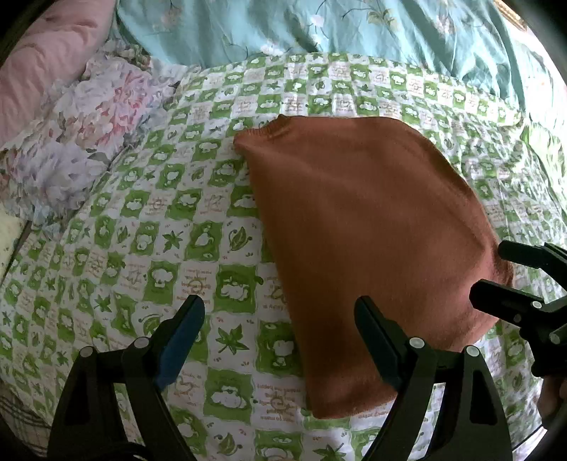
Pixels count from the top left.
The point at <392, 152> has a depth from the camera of 204 millimetres.
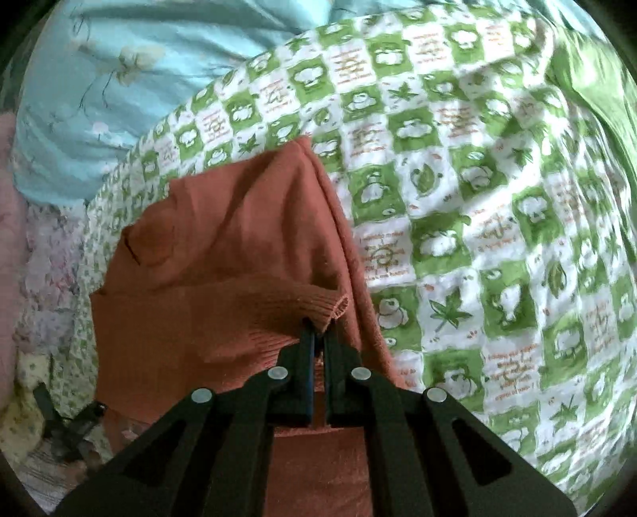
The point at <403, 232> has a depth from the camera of 154 millimetres.
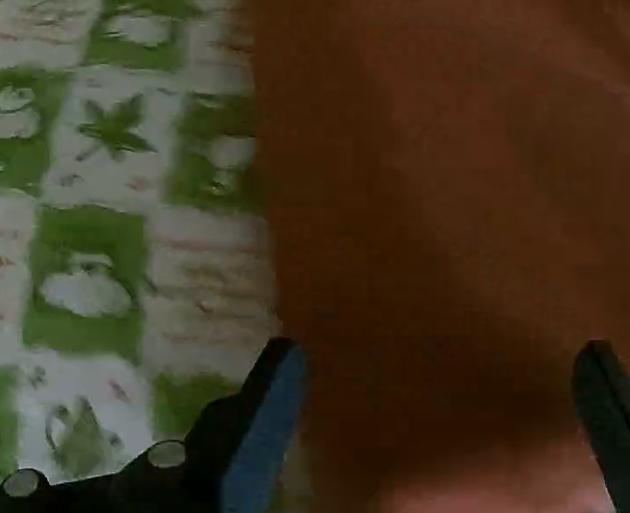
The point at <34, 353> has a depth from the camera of 147 millimetres.
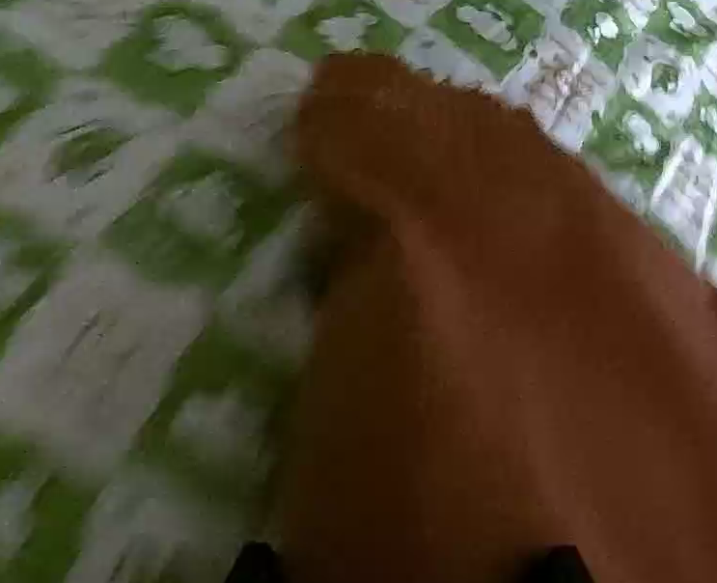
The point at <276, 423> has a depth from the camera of 144 millimetres.
